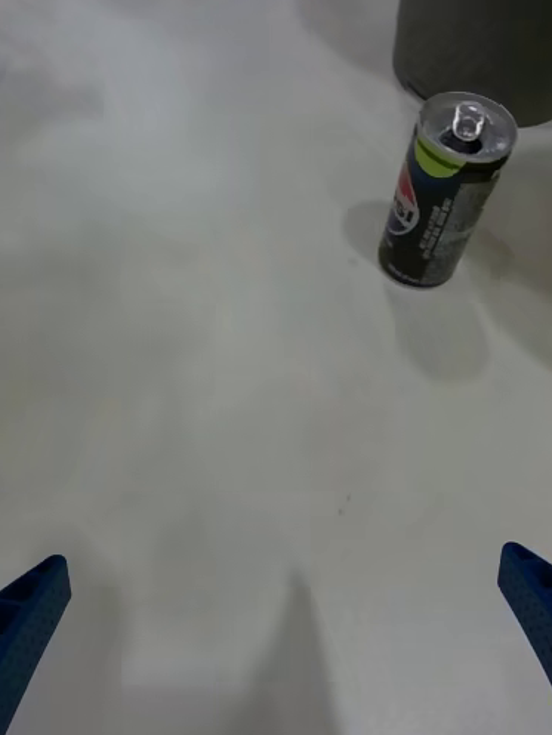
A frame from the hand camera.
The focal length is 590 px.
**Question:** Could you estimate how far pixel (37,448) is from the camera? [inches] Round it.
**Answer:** Maybe 12 in.

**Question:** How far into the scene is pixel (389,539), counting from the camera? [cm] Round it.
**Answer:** I'd say 29 cm.

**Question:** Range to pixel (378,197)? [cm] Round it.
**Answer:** It's 42 cm away.

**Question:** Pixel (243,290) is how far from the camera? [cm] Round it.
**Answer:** That's 36 cm.

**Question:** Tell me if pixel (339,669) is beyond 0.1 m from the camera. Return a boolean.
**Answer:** true

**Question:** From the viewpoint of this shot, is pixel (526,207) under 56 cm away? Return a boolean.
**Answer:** true

